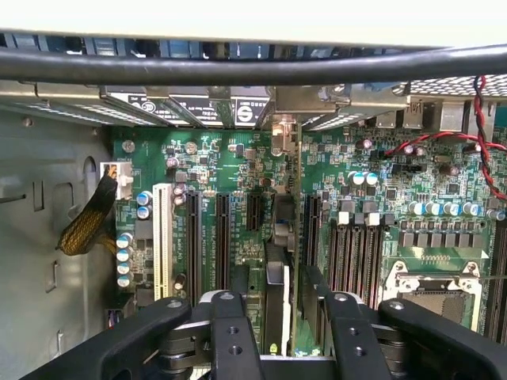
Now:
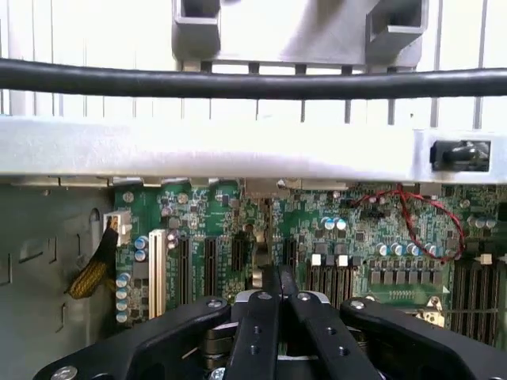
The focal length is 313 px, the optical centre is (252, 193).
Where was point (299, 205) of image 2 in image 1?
[324, 157]
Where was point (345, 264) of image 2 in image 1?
[376, 222]
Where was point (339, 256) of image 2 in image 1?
[369, 214]
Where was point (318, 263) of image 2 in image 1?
[346, 221]
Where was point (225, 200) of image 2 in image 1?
[239, 151]
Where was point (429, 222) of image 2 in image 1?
[470, 179]
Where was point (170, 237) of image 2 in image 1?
[177, 191]
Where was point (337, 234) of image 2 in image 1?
[366, 191]
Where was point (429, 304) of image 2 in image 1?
[466, 270]
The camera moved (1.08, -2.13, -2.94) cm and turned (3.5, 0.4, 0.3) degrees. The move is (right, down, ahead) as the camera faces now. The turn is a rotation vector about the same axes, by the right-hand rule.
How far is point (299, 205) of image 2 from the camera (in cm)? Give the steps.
In image 1: (324, 157)
Lens distortion: small
Without the rotation = (324, 157) rotated by (-3.5, -0.4, -0.3) degrees = (321, 176)
Shift in y = 176 - 205 = -29 px
Pixels from centre = 176 - 193 = -17 px
Depth = (focal length * move down - pixels from centre * move ahead) / shift = (313 * (-2.13) - (-17) * (-2.94)) / (-29) = (-666.69 - 49.98) / (-29) = -716.67 / (-29) = 24.7 cm
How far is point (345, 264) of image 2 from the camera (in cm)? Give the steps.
In image 1: (376, 222)
Lens distortion: small
Without the rotation = (376, 222) rotated by (-3.5, -0.4, -0.3) degrees = (375, 241)
Shift in x = 375 - 345 = 30 px
Pixels from centre = 375 - 252 = 123 px
Depth = (focal length * move right - pixels from centre * move ahead) / shift = (313 * 1.08 - 123 * (-2.94)) / 30 = (338.04 - (-361.62)) / 30 = 699.66 / 30 = 23.3 cm
